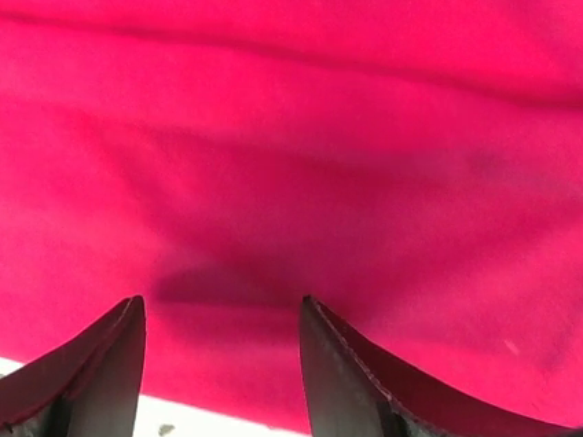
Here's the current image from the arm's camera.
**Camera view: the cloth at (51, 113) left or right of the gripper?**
left

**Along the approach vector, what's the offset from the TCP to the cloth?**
around 3.0 cm

